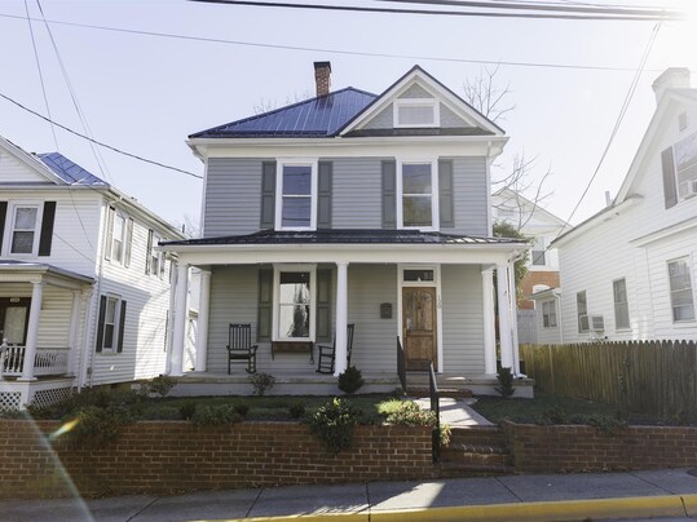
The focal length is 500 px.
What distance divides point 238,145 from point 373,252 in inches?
200

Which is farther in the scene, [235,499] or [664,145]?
[664,145]

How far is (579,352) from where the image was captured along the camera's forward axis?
11.9 meters

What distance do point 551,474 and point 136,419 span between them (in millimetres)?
5484

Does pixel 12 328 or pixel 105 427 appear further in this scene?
pixel 12 328

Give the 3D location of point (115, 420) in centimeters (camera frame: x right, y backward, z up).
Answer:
(-304, -654, -208)

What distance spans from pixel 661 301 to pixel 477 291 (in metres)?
4.32

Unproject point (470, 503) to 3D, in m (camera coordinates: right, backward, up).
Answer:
(1.32, -5.46, -2.64)

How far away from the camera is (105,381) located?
632 inches

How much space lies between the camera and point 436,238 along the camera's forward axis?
39.3 ft

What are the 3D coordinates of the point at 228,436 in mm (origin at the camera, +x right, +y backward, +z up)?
(-1570, -6541, -2287)

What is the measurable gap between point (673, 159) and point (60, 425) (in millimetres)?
14083

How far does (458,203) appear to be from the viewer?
13121mm

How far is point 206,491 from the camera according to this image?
6350 millimetres

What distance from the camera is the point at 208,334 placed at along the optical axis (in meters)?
12.7

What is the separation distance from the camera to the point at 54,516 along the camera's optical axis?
570 cm

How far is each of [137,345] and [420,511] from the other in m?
15.6

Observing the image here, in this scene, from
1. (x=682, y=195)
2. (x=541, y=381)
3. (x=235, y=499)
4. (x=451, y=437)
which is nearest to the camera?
(x=235, y=499)

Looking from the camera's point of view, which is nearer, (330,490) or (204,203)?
(330,490)

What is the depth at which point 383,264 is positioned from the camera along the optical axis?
12.9 meters

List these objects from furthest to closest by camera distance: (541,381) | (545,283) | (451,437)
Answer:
(545,283)
(541,381)
(451,437)

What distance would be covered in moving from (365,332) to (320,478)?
636cm

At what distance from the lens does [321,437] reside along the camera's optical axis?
21.3 ft
